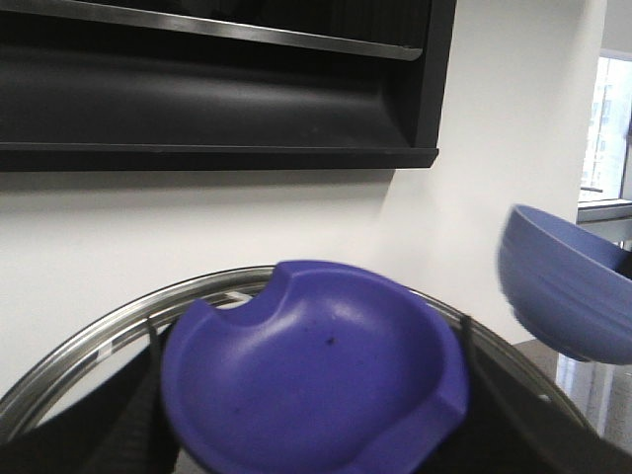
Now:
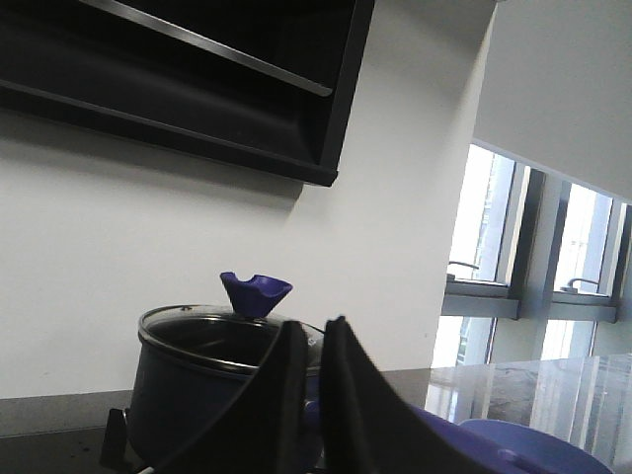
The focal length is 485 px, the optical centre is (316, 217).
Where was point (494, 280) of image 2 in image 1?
[620, 198]
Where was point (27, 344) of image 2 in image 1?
hidden
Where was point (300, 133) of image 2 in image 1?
[387, 109]
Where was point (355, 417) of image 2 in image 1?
on the gripper
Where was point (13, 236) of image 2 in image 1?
[96, 290]
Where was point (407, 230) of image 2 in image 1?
[524, 188]
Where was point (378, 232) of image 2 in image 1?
[489, 198]
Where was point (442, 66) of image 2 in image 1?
out of view
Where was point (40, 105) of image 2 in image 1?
[88, 159]
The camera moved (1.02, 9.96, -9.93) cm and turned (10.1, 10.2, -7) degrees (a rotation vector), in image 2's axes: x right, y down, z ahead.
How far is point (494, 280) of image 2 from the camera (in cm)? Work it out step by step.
Same point in image 1: (620, 198)
Lens distortion: small
Corrected for the turn = (620, 198) rotated by (-10.1, -10.2, 7) degrees = (509, 311)
Shift in y = 311 − 280 = 31 px
Pixels from centre = 311 − 217 = 94 px
Depth = (focal length × move down − pixels from centre × move ahead) / shift = (485 × 9.96 − 94 × (-9.93)) / 31 = (4830.6 − (-933.42)) / 31 = 5764.02 / 31 = 185.9 cm
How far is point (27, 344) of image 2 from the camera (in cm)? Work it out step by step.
Same point in image 1: hidden, so can't triangulate
Depth by eye ≈ 53.6 cm
